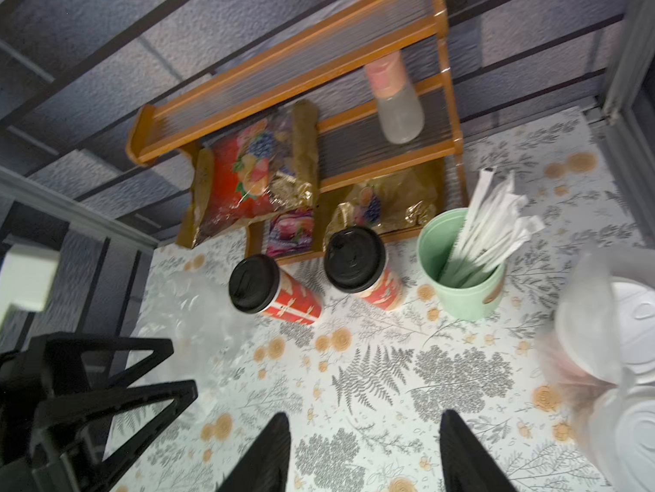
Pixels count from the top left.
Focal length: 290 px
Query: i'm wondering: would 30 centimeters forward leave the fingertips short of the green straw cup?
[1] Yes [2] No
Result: 2
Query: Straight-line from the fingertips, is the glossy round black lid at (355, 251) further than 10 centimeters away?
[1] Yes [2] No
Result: 1
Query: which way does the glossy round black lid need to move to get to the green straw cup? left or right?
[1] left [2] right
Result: 2
